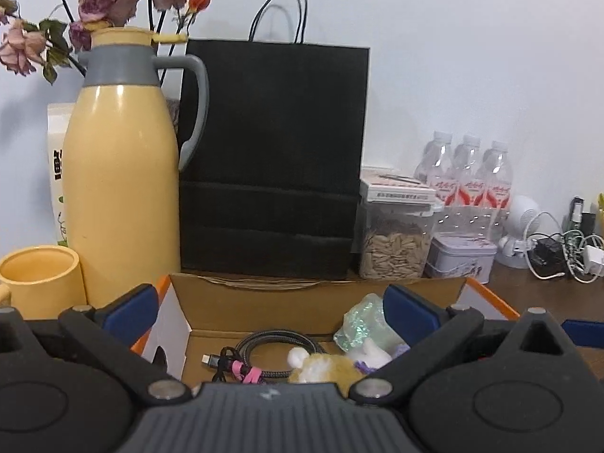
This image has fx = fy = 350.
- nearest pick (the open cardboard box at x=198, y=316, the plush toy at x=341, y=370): The plush toy
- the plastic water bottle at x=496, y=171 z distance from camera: 0.549 meters
